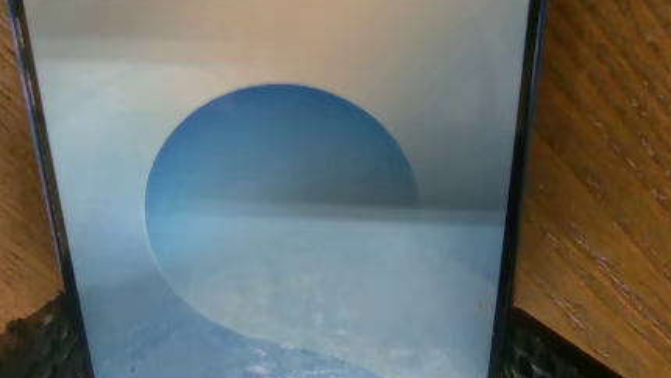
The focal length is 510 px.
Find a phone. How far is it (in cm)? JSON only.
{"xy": [280, 25], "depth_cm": 6.8}
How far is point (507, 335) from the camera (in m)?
0.09
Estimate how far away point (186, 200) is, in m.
0.08
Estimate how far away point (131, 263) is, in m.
0.08
